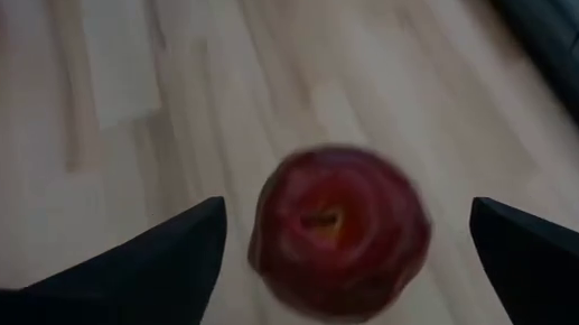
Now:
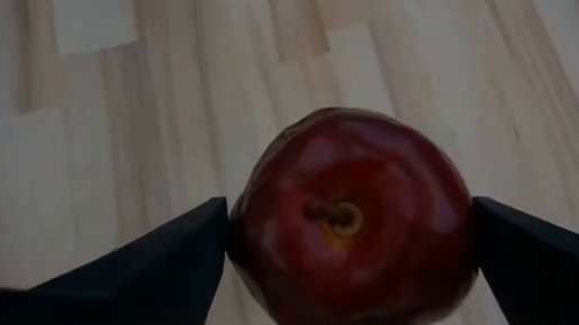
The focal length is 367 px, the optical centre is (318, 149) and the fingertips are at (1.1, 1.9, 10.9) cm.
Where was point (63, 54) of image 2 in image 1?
[102, 127]
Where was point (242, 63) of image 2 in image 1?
[247, 119]
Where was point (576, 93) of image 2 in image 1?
[509, 123]
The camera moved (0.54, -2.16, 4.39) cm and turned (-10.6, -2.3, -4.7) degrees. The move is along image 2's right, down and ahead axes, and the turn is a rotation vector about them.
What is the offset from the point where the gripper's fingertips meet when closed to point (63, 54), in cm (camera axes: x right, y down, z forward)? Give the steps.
Same point in image 1: (102, 127)
Lens distortion: small
Corrected for the turn = (102, 127) rotated by (10.6, 2.3, 4.7) degrees = (120, 41)
Shift in x = 120 - 63 = 57 px
Pixels from centre = 120 - 318 = -198 px
Depth = (focal length × move right - pixels from centre × move ahead) / shift = (367 × 0.54 - (-198) × 4.39) / 57 = (198.18 - (-869.22)) / 57 = 1067.4 / 57 = 18.7 cm
Right of the camera ≈ -13.2 cm
Down from the camera ≈ -5.0 cm
Offset = (right, down, depth) - fingertips = (-13.2, -5.0, 18.7) - (1.1, 1.9, 10.9) = (-14.3, -6.9, 7.8) cm
Would the fingertips close on that exact spot? no
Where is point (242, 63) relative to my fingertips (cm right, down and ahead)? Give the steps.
Same point in image 1: (247, 119)
Lens distortion: small
Corrected for the turn = (247, 119) rotated by (10.6, 2.3, 4.7) degrees = (266, 44)
Shift in x = 266 - 242 = 24 px
Pixels from centre = 266 - 318 = -52 px
Depth = (focal length × move right - pixels from centre × move ahead) / shift = (367 × 0.54 - (-52) × 4.39) / 24 = (198.18 - (-228.28)) / 24 = 426.46 / 24 = 17.8 cm
Right of the camera = (x - centre x) × depth / focal length = (242 - 318) × 17.8 / 367 = -3.7 cm
Down from the camera = (y - centre y) × depth / focal length = (63 - 149) × 17.8 / 367 = -4.2 cm
Offset = (right, down, depth) - fingertips = (-3.7, -4.2, 17.8) - (1.1, 1.9, 10.9) = (-4.8, -6.1, 6.9) cm
Would the fingertips close on that exact spot? no
